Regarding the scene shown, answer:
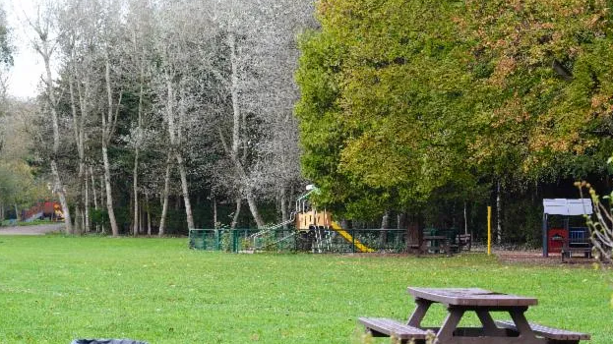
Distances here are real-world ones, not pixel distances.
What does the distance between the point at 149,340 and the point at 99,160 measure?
42.1 m

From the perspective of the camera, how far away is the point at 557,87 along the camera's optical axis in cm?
2396

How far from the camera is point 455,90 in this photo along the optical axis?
25388 mm

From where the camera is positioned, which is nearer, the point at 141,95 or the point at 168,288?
the point at 168,288

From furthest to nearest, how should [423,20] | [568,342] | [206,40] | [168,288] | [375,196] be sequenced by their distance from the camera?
[206,40], [375,196], [423,20], [168,288], [568,342]

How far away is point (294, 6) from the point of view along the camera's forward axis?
36113mm

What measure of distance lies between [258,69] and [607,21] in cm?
2014

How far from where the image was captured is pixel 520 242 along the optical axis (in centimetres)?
3668

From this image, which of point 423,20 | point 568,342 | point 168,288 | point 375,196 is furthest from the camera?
point 375,196

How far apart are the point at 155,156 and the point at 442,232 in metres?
21.8

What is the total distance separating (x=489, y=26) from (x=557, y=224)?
48.7 feet

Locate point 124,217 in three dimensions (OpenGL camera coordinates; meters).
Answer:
(-11.22, -2.83, -55.49)

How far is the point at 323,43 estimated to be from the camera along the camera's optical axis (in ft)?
105

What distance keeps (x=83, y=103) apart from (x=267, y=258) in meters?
25.0

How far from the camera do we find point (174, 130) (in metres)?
47.3

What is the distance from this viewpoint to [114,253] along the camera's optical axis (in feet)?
101

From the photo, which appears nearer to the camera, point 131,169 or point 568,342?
point 568,342

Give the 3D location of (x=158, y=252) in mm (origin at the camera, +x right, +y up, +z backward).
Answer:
(-5310, -2892, -32314)

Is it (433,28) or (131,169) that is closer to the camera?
(433,28)

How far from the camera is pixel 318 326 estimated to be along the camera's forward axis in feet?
37.2

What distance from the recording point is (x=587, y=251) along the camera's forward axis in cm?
2543

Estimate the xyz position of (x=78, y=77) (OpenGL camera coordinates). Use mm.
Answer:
(-12359, 5140, -49042)

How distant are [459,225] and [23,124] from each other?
1245 inches
